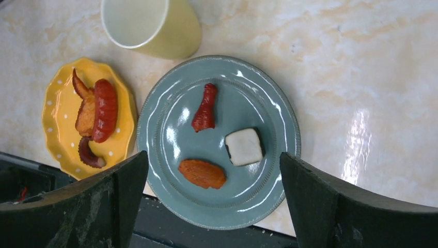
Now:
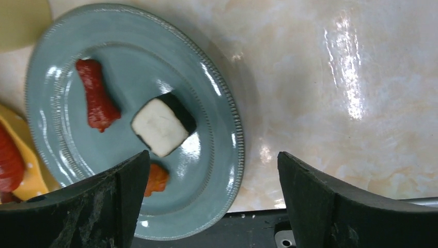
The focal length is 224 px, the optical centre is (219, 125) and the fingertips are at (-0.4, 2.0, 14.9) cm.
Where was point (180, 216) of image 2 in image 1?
[221, 212]
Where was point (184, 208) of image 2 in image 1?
[227, 208]
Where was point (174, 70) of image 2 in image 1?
[267, 114]
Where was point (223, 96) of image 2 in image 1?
[294, 140]
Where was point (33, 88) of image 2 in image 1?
[163, 85]
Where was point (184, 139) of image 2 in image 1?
[258, 160]
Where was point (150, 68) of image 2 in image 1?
[249, 106]
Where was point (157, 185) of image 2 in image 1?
[217, 183]
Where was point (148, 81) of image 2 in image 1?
[245, 114]
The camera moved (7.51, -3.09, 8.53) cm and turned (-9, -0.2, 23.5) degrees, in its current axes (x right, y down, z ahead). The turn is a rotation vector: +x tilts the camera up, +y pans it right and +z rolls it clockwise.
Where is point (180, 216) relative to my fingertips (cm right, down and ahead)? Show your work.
In image 1: (221, 212)
Lens distortion: small
With the camera's turn undone = (221, 212) rotated by (9, 0.2, -23.5) degrees = (248, 167)
Parallax in x = 248 − 180 = 68 px
Pixels from centre = 248 − 219 = 29 px
Depth = (focal length × move right − pixels from centre × move ahead) / parallax = (224 × 7.51 − 29 × 8.53) / 68 = (1682.24 − 247.37) / 68 = 1434.87 / 68 = 21.1 cm
Right of the camera = (x − centre x) × depth / focal length = (180 − 219) × 21.1 / 224 = -3.7 cm
Down from the camera = (y − centre y) × depth / focal length = (216 − 125) × 21.1 / 224 = 8.6 cm
Offset = (right, down, depth) − fingertips = (-3.7, 8.6, 21.1) − (-0.4, 2.0, 14.9) = (-3.3, 6.6, 6.2) cm
If I closed now, would that point be between the fingertips? no
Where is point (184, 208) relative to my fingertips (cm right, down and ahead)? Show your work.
In image 1: (227, 208)
Lens distortion: small
With the camera's turn undone = (227, 208) rotated by (9, 0.2, -23.5) degrees = (252, 161)
Parallax in x = 252 − 184 = 68 px
Pixels from centre = 252 − 219 = 33 px
Depth = (focal length × move right − pixels from centre × move ahead) / parallax = (224 × 7.51 − 33 × 8.53) / 68 = (1682.24 − 281.49) / 68 = 1400.75 / 68 = 20.6 cm
Right of the camera = (x − centre x) × depth / focal length = (184 − 219) × 20.6 / 224 = -3.2 cm
Down from the camera = (y − centre y) × depth / focal length = (208 − 125) × 20.6 / 224 = 7.6 cm
Offset = (right, down, depth) − fingertips = (-3.2, 7.6, 20.6) − (-0.4, 2.0, 14.9) = (-2.8, 5.6, 5.7) cm
If I closed now, would that point be between the fingertips? no
